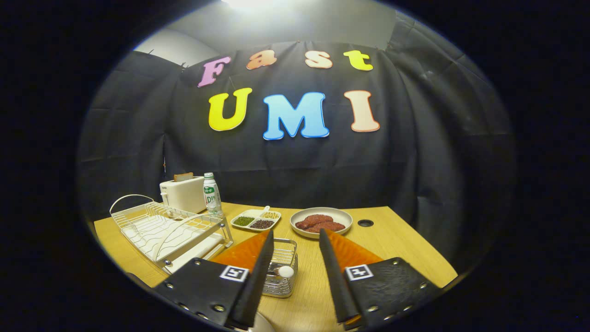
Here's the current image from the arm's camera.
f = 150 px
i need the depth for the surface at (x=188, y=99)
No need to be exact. 74 centimetres.
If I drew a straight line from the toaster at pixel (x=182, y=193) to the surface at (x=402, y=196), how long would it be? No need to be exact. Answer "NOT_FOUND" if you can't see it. 104 centimetres.
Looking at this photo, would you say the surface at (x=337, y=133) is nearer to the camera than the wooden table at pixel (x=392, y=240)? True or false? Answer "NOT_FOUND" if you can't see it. False.
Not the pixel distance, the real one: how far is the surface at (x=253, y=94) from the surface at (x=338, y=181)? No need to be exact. 73 centimetres.
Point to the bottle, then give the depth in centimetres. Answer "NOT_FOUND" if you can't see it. (x=212, y=194), 48 centimetres
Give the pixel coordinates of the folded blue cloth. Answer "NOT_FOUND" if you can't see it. NOT_FOUND
